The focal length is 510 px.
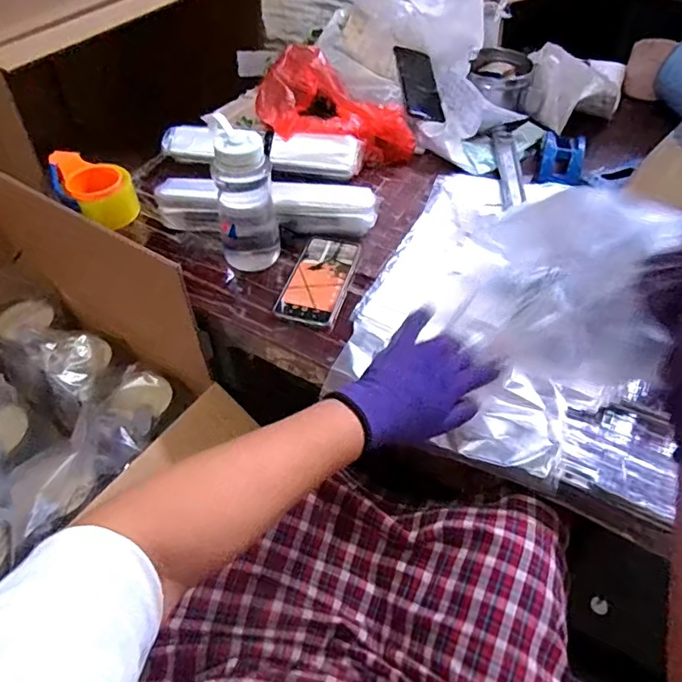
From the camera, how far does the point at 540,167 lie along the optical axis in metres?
0.894

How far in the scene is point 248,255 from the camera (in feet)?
2.387

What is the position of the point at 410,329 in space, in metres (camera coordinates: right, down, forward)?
(0.071, -0.012, 0.519)

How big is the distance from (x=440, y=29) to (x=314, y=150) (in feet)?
1.086

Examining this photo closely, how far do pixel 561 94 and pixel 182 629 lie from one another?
1033mm

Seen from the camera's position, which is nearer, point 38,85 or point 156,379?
point 156,379

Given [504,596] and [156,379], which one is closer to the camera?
[504,596]

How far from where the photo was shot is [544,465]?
53.0 cm

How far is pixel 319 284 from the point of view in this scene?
0.686m

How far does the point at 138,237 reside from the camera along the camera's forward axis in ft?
2.690

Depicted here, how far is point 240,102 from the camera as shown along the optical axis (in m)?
1.020

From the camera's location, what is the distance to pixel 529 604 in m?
0.476

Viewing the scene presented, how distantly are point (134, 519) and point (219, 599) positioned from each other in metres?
0.230

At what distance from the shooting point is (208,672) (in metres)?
0.468

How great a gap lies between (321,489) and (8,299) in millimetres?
666

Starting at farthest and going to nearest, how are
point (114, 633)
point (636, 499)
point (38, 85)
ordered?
1. point (38, 85)
2. point (636, 499)
3. point (114, 633)

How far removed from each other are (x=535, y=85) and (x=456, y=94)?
0.568 ft

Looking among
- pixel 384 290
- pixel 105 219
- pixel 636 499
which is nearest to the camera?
pixel 636 499

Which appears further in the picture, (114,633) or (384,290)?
(384,290)

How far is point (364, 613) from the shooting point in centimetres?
54.4

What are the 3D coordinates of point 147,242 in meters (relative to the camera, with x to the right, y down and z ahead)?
(-0.311, -0.159, 0.826)

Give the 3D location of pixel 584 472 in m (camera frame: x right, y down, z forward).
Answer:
(0.250, 0.136, 0.527)

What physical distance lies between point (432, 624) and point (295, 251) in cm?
49.8
